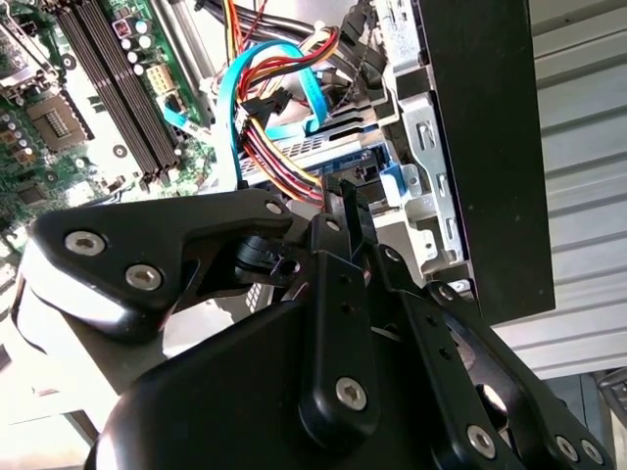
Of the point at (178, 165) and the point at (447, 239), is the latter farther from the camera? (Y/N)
N
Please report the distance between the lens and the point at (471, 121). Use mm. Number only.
151
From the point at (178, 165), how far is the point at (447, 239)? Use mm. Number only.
237
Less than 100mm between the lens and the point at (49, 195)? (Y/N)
N
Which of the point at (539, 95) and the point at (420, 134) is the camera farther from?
point at (539, 95)
